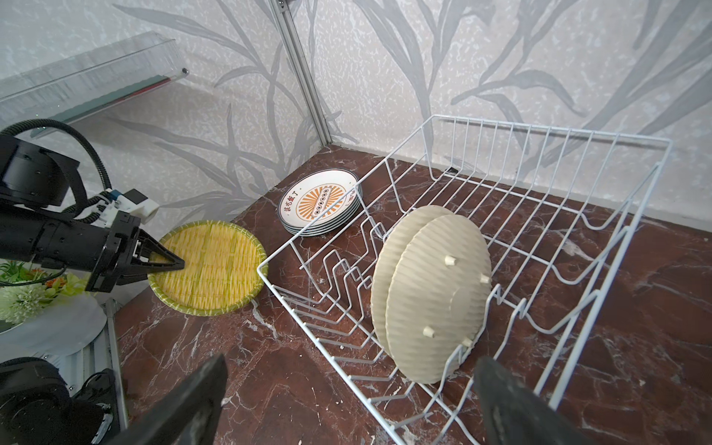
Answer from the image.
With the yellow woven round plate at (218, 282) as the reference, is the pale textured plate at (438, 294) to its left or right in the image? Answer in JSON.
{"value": "right"}
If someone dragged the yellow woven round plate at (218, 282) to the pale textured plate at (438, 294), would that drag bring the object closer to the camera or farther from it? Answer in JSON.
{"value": "closer"}
